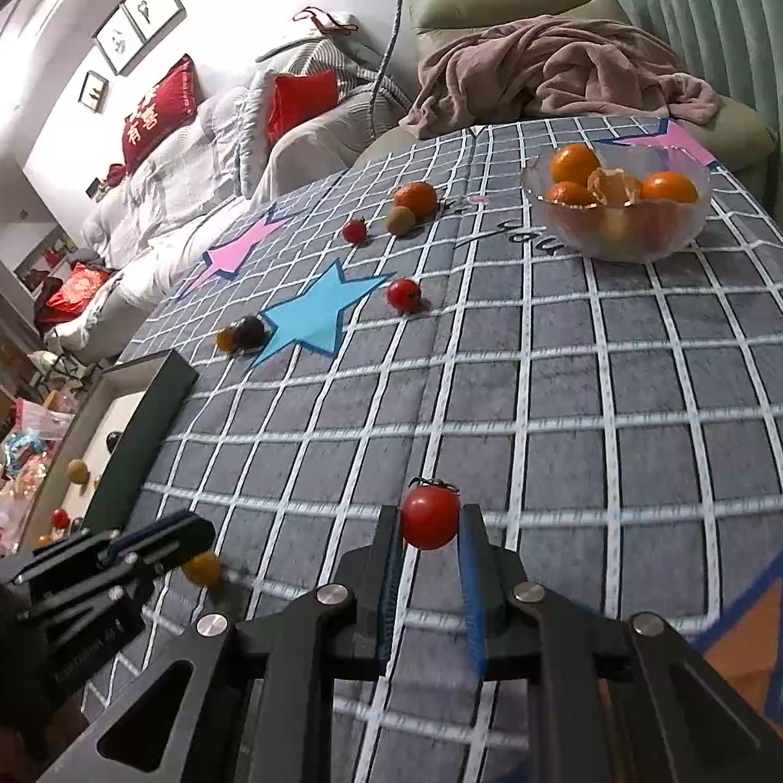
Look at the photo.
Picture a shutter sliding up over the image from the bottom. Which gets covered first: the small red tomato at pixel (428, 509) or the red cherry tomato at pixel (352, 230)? the small red tomato
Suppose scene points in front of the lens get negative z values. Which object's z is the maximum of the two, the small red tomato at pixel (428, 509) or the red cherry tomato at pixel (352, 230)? the small red tomato
